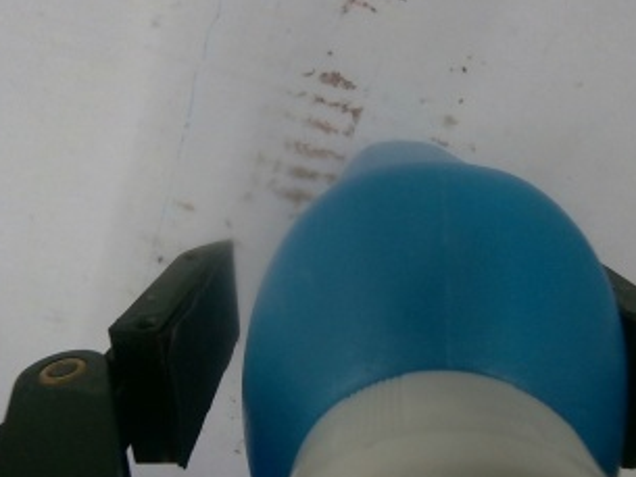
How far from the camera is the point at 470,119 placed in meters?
0.198

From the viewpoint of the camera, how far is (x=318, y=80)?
203mm

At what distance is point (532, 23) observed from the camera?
0.188m

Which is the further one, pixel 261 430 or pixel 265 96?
pixel 265 96

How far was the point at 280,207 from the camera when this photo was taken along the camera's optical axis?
0.217m

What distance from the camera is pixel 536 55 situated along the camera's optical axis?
19.0 centimetres

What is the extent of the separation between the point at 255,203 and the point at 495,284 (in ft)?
0.532

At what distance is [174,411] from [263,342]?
19mm

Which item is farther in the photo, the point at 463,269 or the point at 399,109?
the point at 399,109

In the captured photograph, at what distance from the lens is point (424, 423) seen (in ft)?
0.169

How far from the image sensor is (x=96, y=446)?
55mm

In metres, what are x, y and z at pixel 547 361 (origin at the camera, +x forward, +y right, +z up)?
(0.066, 0.034, -0.018)

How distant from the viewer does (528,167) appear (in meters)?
0.199

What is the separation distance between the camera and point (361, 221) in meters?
0.075

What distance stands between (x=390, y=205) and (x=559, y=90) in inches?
6.24

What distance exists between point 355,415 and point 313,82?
174 mm

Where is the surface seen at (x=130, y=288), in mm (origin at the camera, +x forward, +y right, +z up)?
(236, -96, -26)

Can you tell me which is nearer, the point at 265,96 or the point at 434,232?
the point at 434,232

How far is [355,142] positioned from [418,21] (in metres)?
0.058

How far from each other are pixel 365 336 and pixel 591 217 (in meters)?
0.181

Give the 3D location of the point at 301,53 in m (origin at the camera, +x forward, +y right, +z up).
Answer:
(0.202, -0.007, 0.083)
